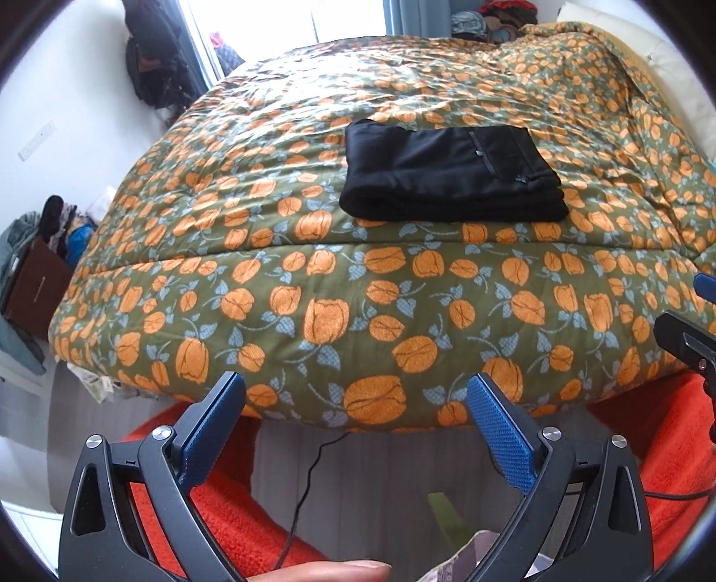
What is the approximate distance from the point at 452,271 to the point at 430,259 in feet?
0.093

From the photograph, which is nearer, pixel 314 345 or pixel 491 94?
pixel 314 345

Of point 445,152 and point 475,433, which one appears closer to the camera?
point 445,152

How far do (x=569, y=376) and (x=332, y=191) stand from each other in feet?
1.237

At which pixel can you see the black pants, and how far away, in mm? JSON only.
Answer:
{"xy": [447, 174], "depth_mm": 325}

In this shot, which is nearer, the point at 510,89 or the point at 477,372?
the point at 477,372

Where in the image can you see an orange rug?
(215, 515)

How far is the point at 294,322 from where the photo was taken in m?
0.273

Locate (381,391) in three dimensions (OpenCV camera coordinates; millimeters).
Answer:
(24, 86, 238)

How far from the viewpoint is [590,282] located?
0.248 m

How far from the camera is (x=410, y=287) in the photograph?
0.276 m

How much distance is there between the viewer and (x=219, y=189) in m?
0.437

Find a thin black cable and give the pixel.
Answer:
(308, 484)

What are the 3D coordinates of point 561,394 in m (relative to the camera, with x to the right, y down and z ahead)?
(0.212, 0.100, 0.212)

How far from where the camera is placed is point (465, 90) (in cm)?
58.5

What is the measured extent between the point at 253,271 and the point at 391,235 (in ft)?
0.564

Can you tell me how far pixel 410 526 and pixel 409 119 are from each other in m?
0.928

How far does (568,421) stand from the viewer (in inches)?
22.04

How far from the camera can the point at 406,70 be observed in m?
0.686

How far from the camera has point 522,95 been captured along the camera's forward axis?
0.554m
